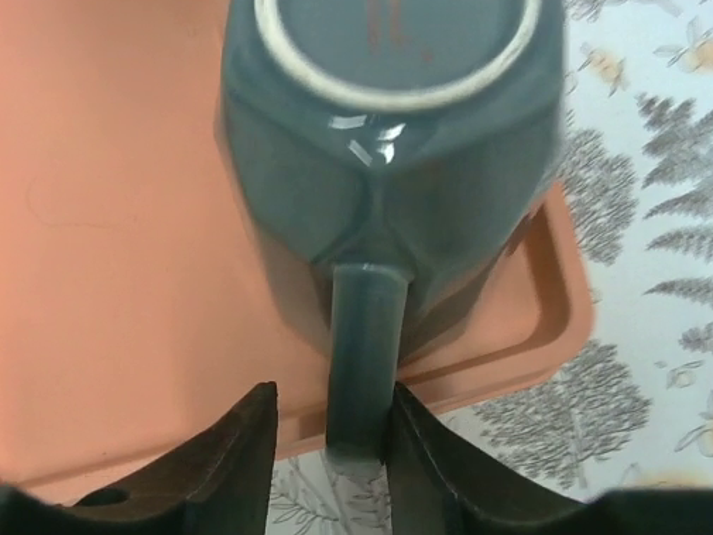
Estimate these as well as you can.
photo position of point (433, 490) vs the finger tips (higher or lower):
lower
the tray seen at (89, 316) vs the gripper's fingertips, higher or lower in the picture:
higher
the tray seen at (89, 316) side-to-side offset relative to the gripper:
left: 3.5 inches
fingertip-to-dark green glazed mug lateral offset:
right: 0.4 inches
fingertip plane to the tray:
2.0 inches
